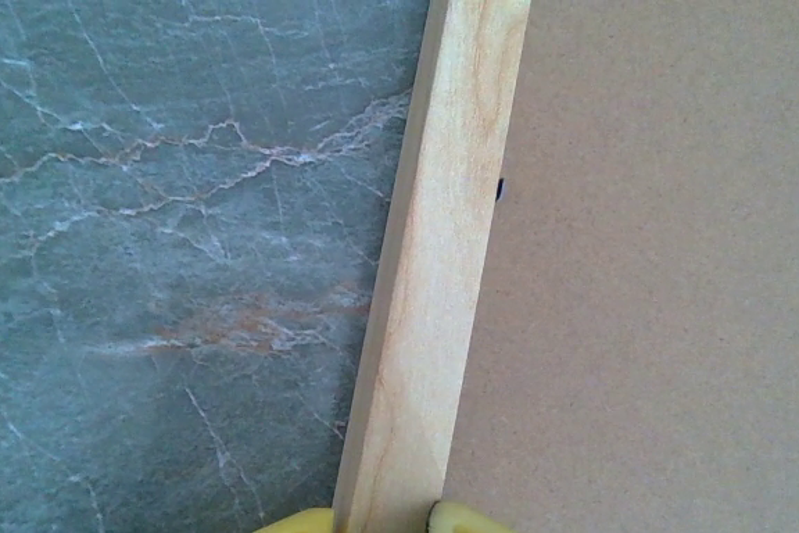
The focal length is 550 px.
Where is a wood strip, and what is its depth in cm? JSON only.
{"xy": [393, 468], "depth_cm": 9.1}
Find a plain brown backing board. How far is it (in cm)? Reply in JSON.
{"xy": [642, 426], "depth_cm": 11.9}
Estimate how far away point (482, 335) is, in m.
0.108
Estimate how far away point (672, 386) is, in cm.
12.1
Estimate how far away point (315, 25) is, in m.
0.102
